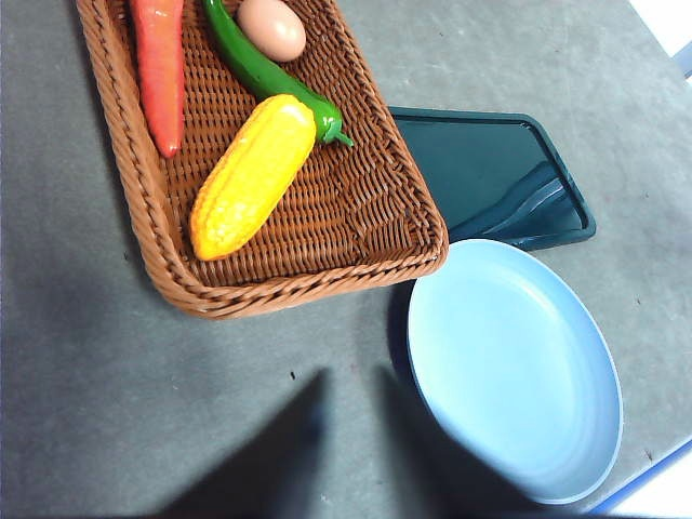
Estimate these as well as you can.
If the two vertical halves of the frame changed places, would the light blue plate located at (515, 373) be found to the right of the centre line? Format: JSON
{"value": "no"}

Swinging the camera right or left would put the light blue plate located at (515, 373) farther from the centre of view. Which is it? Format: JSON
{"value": "left"}

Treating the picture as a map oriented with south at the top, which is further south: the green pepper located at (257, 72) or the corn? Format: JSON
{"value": "the green pepper"}

